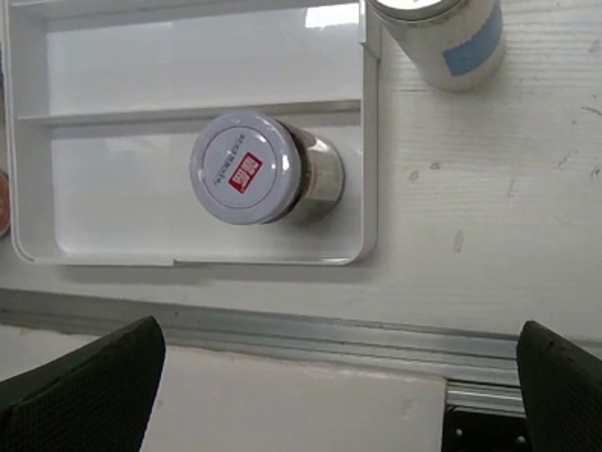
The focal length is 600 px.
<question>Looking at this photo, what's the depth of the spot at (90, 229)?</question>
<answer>Looks like 480 millimetres.</answer>
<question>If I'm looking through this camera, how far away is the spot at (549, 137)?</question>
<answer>Depth: 362 millimetres.</answer>
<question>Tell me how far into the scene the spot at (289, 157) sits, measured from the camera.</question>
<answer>Around 320 millimetres.</answer>
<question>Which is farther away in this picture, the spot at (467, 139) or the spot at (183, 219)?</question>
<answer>That's the spot at (183, 219).</answer>
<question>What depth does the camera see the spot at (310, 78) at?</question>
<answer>Looks like 414 millimetres.</answer>
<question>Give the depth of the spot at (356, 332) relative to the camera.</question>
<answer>Around 410 millimetres.</answer>
